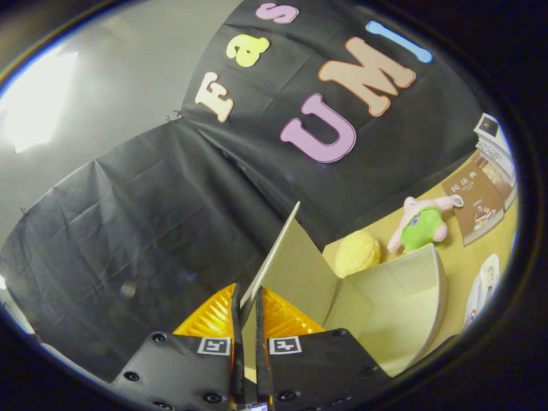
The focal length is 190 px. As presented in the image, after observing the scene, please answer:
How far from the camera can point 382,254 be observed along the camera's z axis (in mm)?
527

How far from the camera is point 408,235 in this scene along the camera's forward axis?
0.38 metres

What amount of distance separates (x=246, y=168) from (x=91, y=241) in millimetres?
941

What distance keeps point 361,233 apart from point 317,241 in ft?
1.65

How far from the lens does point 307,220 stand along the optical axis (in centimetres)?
105.6

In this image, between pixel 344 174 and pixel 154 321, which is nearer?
pixel 154 321

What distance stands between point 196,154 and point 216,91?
466mm

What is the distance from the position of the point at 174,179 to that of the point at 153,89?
2.771 feet

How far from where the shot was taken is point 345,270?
0.52 m

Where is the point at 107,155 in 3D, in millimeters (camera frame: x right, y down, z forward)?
(-925, -348, 712)

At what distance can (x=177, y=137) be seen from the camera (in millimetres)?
996

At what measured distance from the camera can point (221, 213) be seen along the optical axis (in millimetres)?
861

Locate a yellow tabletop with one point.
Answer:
[456,257]

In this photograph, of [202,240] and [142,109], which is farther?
[142,109]

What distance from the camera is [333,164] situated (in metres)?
0.84

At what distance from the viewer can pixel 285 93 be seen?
72.8 centimetres

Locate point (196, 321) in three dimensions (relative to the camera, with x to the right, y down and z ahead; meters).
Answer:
(-0.041, 0.073, 0.078)

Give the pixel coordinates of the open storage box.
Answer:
(393, 308)
